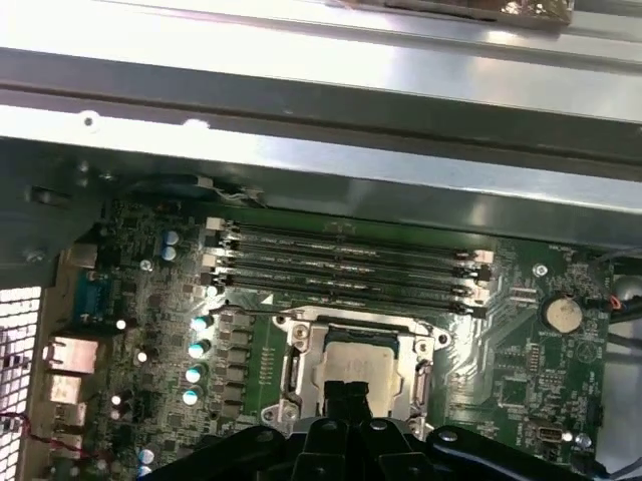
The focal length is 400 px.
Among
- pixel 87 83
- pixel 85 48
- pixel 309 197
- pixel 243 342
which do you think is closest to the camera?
pixel 87 83

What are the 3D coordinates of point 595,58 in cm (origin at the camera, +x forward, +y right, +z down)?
(25.5, 17.9, -12.1)

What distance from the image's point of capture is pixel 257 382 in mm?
229

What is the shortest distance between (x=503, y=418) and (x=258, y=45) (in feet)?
0.90

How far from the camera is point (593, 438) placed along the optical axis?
0.744ft

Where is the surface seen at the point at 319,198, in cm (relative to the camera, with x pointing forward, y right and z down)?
(19.7, 0.0, -2.3)

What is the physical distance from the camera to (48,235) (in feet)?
0.54

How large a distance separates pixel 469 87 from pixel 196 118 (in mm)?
227

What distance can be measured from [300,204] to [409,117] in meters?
0.14

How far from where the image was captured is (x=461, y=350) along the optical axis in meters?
0.23

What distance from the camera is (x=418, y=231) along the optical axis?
228 mm

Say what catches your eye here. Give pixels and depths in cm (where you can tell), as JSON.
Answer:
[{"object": "thin wire lever", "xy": [263, 313]}, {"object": "chip", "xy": [361, 359], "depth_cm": 22.1}]

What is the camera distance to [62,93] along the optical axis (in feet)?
0.28

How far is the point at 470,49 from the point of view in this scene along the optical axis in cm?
25.9

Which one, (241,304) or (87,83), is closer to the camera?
(87,83)

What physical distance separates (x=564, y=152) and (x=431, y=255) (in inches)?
5.85

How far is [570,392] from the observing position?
0.23m

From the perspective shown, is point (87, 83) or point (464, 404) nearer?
point (87, 83)
